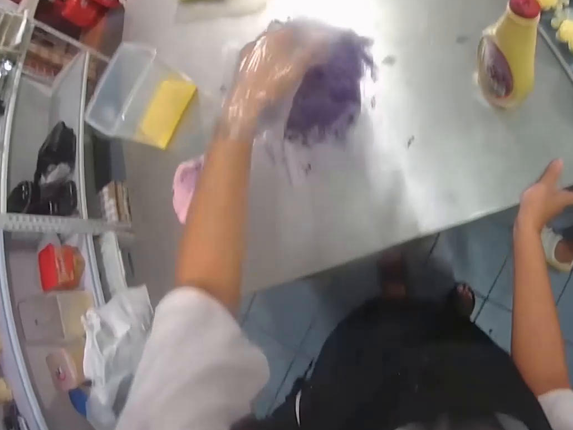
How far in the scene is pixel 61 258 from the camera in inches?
52.82

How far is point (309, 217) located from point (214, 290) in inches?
8.87

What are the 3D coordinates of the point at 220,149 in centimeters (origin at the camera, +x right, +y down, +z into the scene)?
(-6.6, -6.5, 33.1)

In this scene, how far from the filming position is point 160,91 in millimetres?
667

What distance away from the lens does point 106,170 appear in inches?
85.13

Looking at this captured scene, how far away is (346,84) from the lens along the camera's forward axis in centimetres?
50.7

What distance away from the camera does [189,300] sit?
0.297 m

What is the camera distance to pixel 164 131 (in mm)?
648

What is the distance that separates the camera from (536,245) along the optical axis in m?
0.371

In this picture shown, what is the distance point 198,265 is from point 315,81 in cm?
32.1

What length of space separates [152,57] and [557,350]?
724 millimetres

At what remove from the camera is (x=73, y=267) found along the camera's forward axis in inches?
54.48

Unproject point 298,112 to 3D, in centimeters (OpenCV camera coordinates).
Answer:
(1.4, -16.2, 52.7)

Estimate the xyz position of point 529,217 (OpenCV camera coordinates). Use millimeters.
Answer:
(326, -3, 380)

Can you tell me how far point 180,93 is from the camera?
65.5 cm

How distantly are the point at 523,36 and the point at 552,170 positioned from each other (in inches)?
8.41
